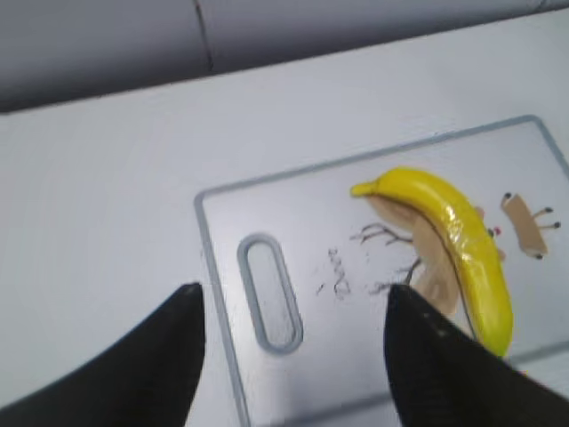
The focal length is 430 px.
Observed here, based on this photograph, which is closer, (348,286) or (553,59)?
(348,286)

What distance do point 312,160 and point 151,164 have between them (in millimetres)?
155

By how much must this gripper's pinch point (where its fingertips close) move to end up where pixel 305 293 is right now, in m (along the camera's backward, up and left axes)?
(-0.256, -0.047, -0.014)

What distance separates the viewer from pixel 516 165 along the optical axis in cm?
40.8

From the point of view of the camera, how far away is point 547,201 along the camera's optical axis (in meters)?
0.397

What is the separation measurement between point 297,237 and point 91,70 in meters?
0.284

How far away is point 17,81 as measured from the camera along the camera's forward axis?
1.498 feet

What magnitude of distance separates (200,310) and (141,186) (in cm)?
32.8

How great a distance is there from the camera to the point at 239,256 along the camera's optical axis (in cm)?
38.8

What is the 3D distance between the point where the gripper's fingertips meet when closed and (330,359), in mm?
260

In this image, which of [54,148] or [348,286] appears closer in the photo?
[348,286]

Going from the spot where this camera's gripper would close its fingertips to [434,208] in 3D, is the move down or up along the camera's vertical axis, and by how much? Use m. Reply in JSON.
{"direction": "up", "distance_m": 0.026}

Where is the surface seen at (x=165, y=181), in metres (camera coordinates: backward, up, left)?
(-0.416, 0.018, 0.115)

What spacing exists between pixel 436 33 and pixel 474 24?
6.7 centimetres

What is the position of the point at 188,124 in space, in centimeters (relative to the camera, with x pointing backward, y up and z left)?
(-43.6, 7.7, 9.8)

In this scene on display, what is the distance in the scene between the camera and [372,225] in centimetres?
39.3

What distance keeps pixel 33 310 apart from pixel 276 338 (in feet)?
0.693

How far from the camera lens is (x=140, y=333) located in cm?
8.9

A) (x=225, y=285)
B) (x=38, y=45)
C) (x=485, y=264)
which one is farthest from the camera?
(x=38, y=45)

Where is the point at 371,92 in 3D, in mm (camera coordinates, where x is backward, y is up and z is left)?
(-442, 110, -85)

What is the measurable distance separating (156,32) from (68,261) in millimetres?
235

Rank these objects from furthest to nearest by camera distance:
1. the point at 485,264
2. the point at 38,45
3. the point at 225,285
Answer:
1. the point at 38,45
2. the point at 225,285
3. the point at 485,264

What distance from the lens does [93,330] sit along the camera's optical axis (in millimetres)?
374

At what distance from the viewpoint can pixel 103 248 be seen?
39.6 cm

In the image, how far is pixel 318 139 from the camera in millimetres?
426

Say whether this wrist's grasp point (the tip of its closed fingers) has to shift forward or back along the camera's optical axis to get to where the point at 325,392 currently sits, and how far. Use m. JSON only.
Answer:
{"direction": "forward", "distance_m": 0.232}

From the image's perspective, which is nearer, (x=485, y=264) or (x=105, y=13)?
(x=485, y=264)
